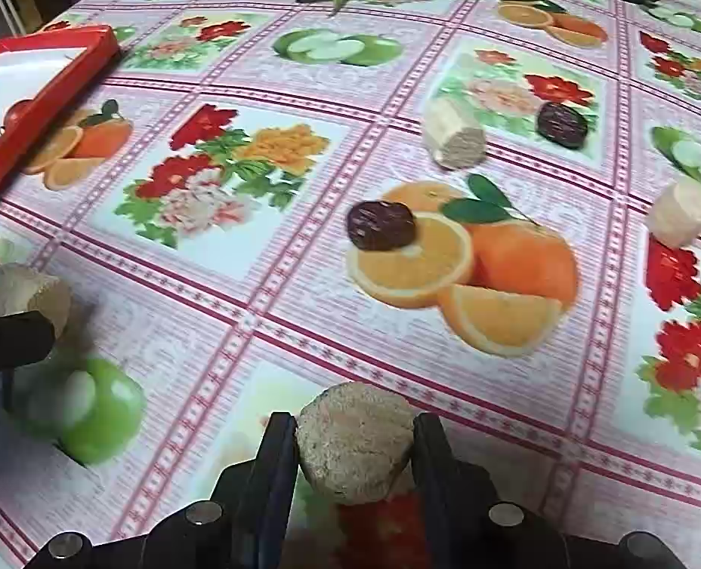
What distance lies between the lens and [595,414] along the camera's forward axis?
138 mm

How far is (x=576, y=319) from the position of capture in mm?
158

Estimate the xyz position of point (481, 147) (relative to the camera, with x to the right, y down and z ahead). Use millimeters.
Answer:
(58, -61, 195)

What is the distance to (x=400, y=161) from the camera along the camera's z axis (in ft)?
0.679

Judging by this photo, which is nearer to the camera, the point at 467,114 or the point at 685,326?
the point at 685,326

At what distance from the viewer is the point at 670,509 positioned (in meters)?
0.116

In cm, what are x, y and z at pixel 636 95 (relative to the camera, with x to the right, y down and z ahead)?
(18.0, -12.2, 23.6)

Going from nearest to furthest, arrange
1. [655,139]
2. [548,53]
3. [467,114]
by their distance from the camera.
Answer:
[467,114]
[655,139]
[548,53]

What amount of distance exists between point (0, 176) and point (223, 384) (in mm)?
214

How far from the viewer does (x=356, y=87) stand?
241mm

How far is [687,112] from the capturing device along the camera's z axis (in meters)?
0.227

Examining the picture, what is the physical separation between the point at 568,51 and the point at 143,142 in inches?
10.89

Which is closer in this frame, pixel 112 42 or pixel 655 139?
pixel 655 139

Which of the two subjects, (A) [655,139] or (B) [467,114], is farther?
(A) [655,139]

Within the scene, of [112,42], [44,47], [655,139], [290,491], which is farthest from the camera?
[44,47]

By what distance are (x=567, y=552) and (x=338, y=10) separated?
351 mm

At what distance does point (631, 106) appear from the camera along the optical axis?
0.230 metres

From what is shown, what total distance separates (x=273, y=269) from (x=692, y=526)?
7.27 inches

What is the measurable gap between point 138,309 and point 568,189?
19.3cm

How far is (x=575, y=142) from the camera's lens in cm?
19.9

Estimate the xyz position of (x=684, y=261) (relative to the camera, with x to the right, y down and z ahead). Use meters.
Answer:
(0.148, -0.012, 0.168)

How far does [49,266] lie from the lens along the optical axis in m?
0.192

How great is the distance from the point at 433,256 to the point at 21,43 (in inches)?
16.55
